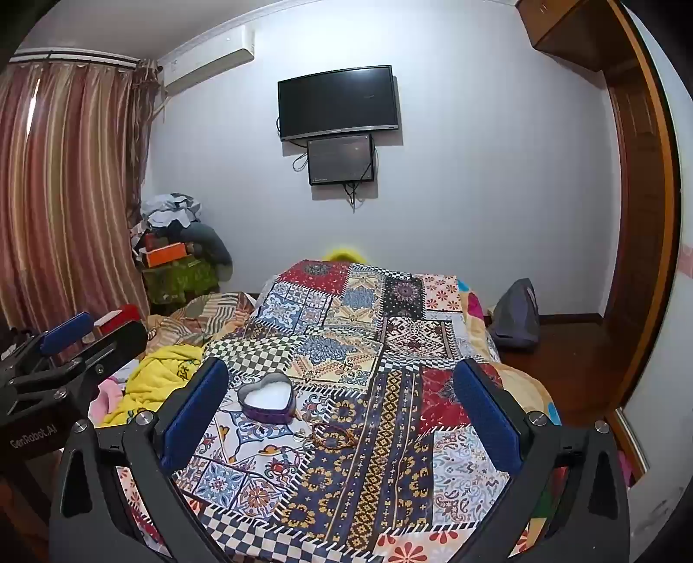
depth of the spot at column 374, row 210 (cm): 159
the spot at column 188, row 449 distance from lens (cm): 7
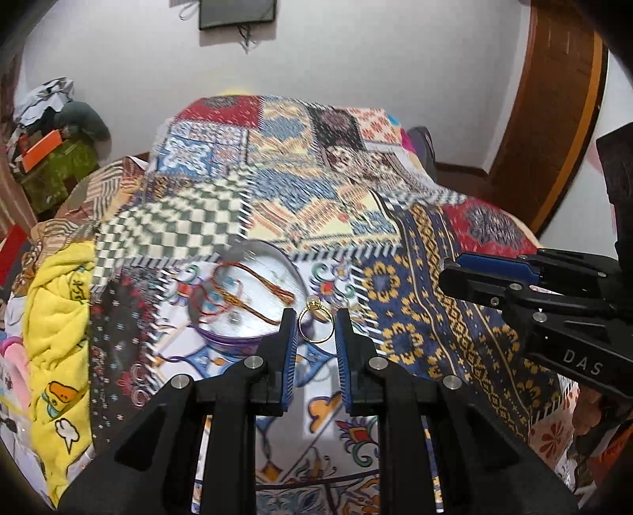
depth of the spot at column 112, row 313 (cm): 18
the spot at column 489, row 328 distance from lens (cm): 21
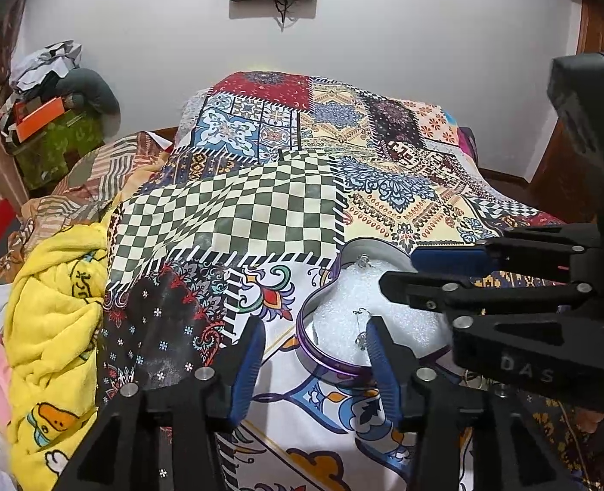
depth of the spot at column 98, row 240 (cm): 29
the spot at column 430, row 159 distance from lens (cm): 55
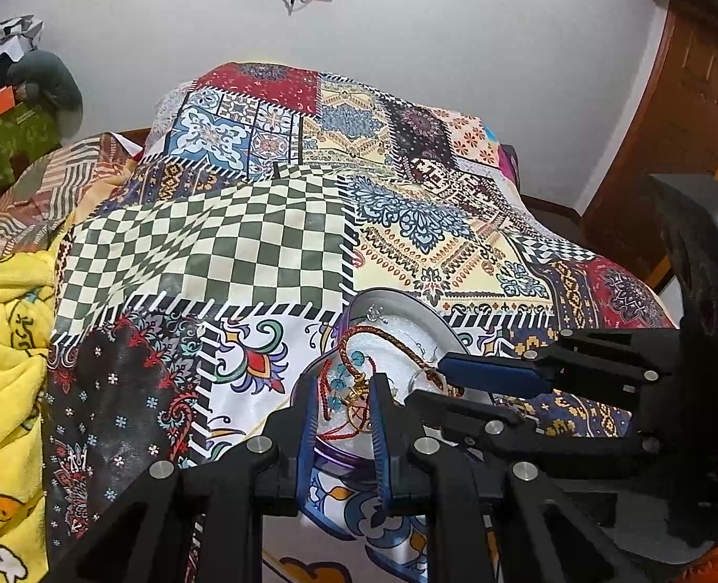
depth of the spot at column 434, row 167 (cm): 56
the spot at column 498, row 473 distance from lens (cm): 7
